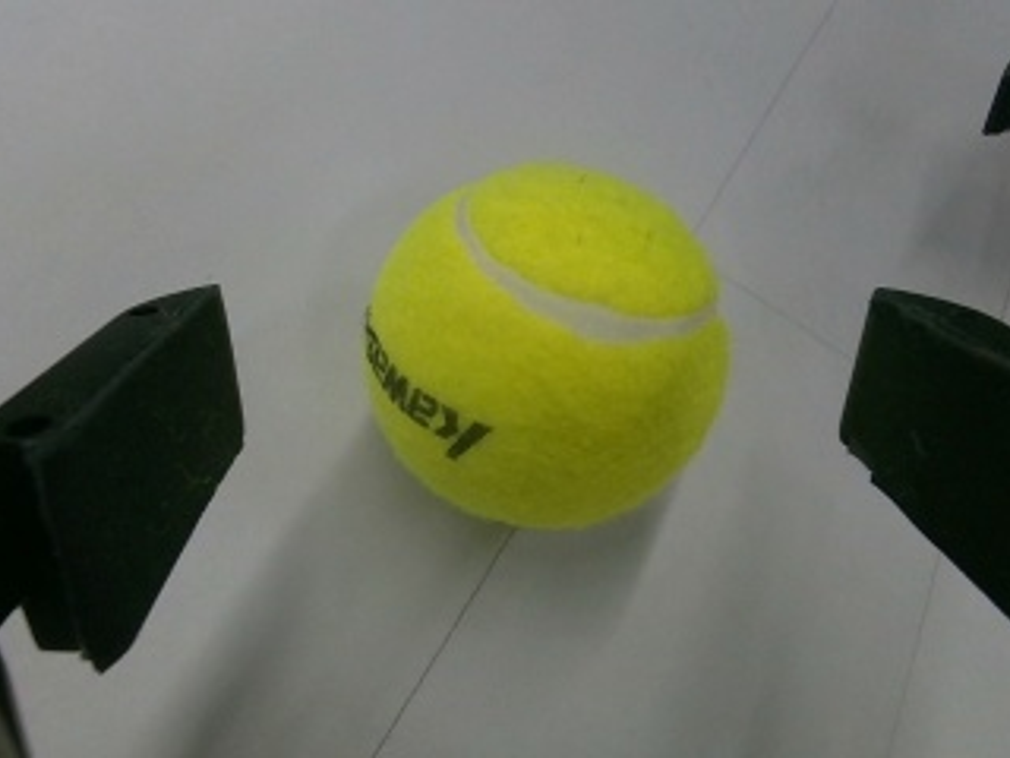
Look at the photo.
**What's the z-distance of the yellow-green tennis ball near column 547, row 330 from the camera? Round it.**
10 centimeters

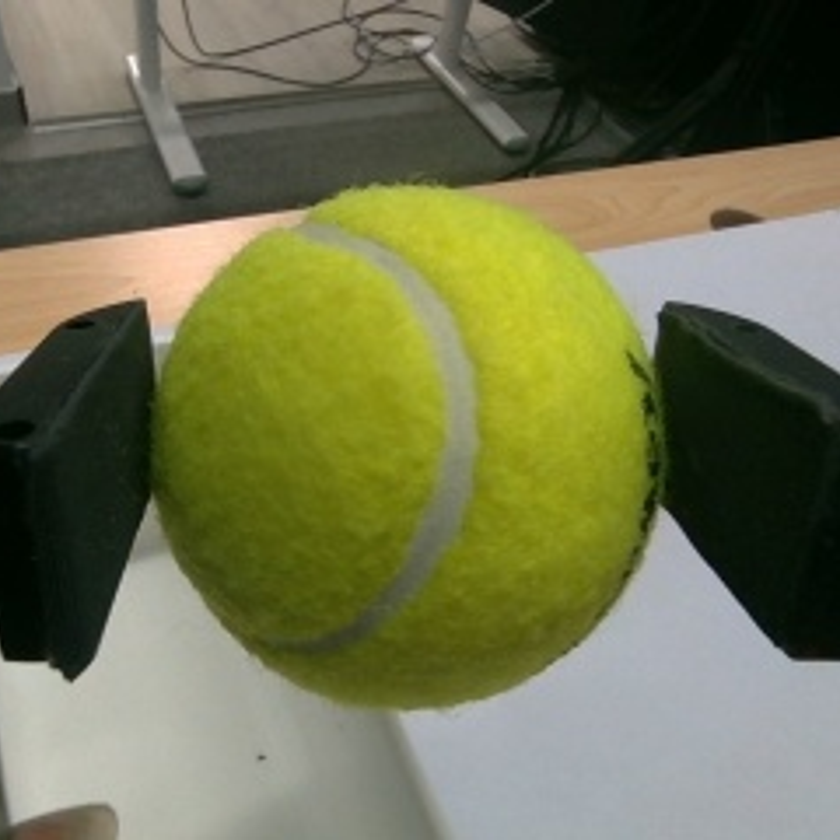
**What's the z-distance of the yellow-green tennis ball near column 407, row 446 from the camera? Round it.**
8 centimeters

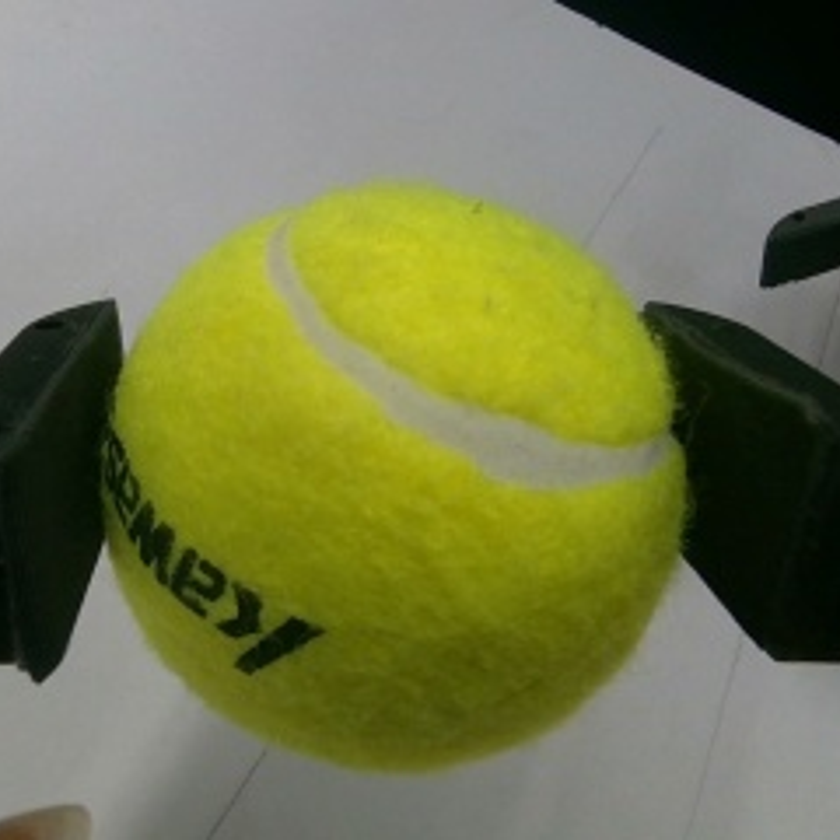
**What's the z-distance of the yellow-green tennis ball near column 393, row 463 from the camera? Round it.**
7 centimeters

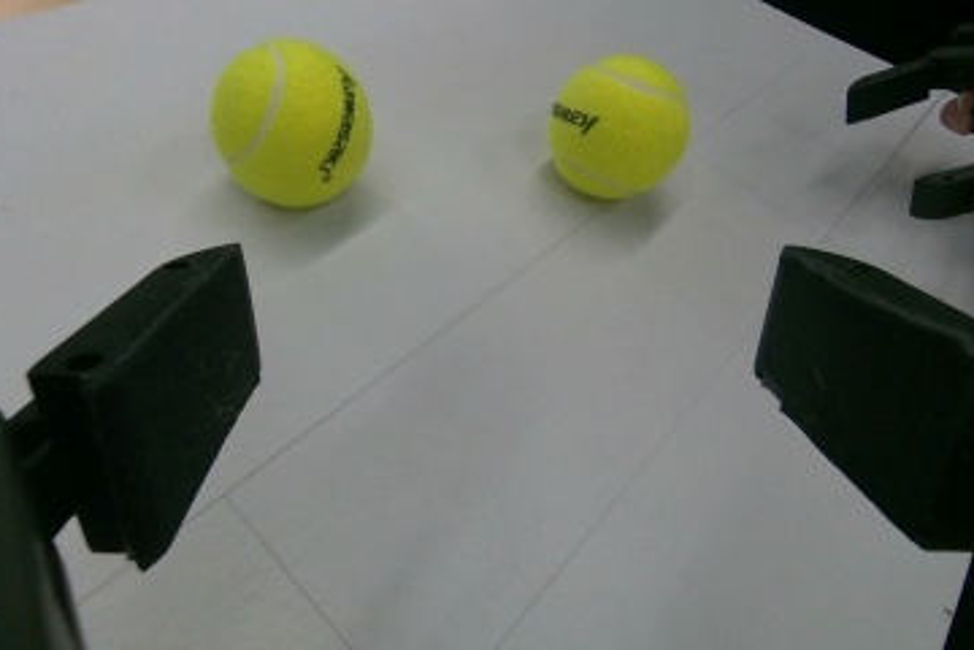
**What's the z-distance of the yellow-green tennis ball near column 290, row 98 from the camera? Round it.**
22 centimeters

